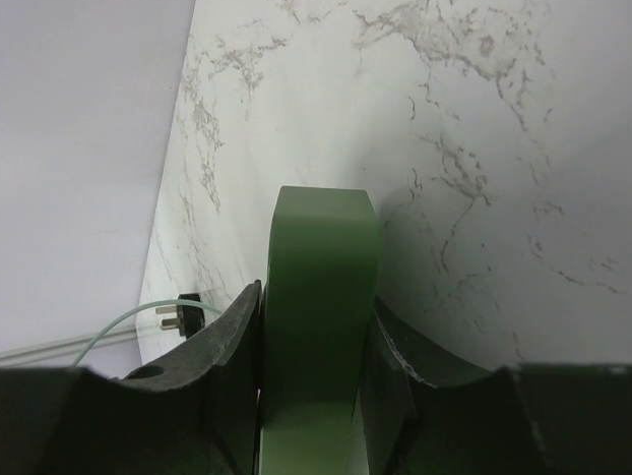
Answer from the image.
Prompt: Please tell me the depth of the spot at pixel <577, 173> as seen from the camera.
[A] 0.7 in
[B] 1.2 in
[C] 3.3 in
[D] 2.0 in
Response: [C]

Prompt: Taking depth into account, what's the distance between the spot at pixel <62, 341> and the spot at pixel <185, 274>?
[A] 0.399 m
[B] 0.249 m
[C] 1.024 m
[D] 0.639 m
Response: [D]

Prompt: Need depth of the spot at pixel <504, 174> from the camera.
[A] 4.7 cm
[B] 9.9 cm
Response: [B]

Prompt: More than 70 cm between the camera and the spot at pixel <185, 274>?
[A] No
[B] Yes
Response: [A]

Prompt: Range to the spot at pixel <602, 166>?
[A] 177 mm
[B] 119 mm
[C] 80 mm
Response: [C]

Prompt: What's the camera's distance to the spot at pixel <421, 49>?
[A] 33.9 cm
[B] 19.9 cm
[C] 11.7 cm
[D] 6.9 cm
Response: [C]

